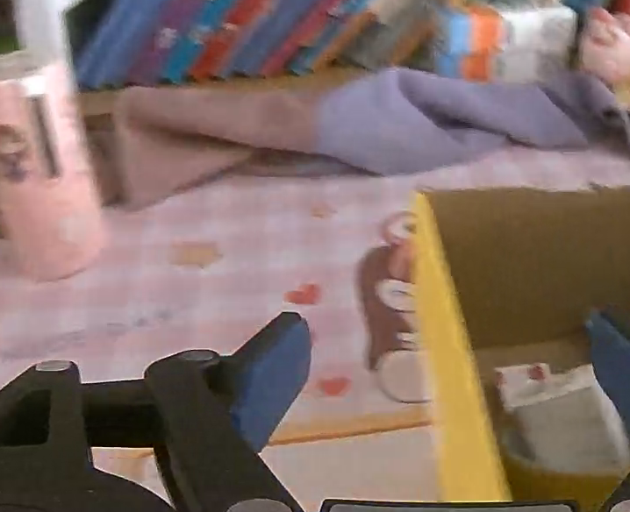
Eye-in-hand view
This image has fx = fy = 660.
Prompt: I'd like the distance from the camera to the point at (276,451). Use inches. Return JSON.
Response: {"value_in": 14.1}

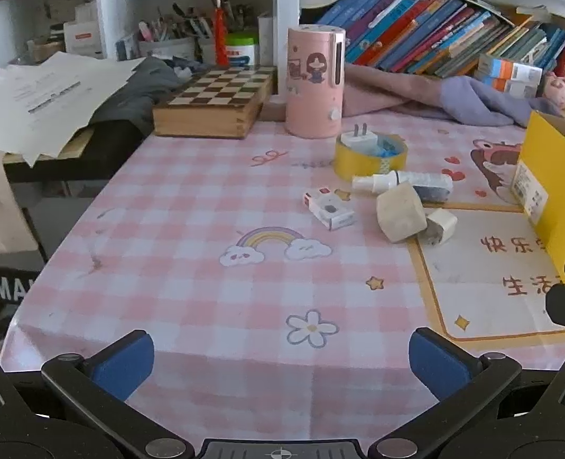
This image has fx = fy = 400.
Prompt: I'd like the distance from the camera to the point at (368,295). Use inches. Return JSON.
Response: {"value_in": 13.2}

